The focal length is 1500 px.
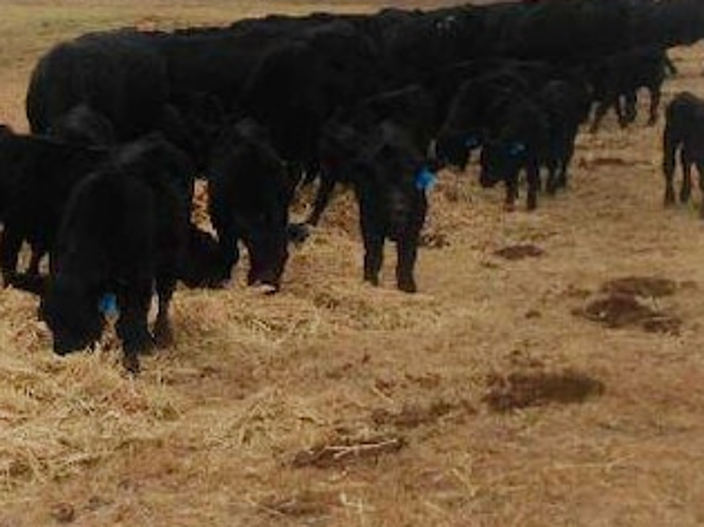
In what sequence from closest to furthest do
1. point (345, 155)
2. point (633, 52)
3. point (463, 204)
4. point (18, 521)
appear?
point (18, 521)
point (345, 155)
point (463, 204)
point (633, 52)

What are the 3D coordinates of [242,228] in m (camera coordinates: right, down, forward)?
(-0.80, -0.25, 10.95)

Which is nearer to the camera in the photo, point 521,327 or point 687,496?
point 687,496

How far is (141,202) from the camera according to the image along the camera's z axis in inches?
349

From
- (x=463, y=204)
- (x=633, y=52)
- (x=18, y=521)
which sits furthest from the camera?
(x=633, y=52)

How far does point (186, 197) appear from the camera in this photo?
32.8ft

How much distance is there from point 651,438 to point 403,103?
737 centimetres

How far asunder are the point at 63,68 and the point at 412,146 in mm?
4333

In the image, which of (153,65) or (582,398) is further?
(153,65)

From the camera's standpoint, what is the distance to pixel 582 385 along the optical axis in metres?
8.62

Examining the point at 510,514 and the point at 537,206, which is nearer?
the point at 510,514

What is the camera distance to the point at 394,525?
21.7 ft

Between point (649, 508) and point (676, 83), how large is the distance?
19.6m

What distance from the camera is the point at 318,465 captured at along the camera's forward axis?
7.41 meters

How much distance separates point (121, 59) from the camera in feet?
47.9

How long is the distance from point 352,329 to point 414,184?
1.63 metres

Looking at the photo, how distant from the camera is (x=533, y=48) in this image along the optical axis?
2356cm

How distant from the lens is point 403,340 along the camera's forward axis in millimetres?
9719

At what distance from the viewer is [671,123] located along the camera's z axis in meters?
14.6

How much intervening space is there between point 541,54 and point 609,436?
1675 cm

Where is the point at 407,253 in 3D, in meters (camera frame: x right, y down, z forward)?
(0.40, -0.08, 11.05)

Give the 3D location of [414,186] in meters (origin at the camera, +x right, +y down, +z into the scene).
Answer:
(0.46, -0.57, 11.17)

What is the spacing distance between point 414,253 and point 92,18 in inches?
1179
